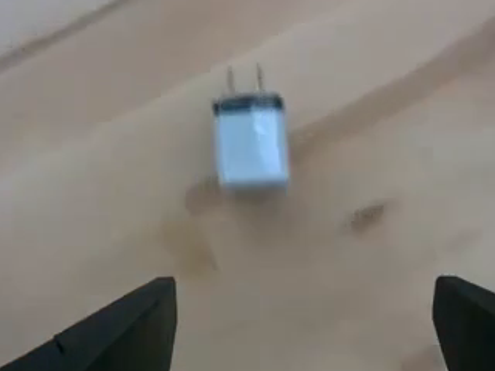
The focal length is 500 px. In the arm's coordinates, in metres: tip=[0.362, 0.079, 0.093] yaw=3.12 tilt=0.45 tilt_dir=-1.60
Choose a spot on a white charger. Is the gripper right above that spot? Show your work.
White charger: pixel (252, 144)
Where the gripper would land: (289, 278)
Error right in the image ≈ -0.015 m
Error up in the image ≈ 0.051 m
Image right, in the arm's axes = (cos(yaw), sin(yaw)) = (cos(3.12), sin(3.12)) = (-1.000, 0.022)
Image up, in the arm's axes = (-sin(yaw), cos(yaw)) = (-0.022, -1.000)
Move = error right · image right + error up · image up = -0.015 · (-1.000, 0.022) + 0.051 · (-0.022, -1.000) = (0.014, -0.051) m
Goal = tip + move = (0.362, 0.079) + (0.014, -0.051) = (0.376, 0.028) m
Length of the move = √(0.014² + (-0.051)²) = 0.053 m
Lined up (within 0.02 m)? 0.053 ≥ 0.02, so no
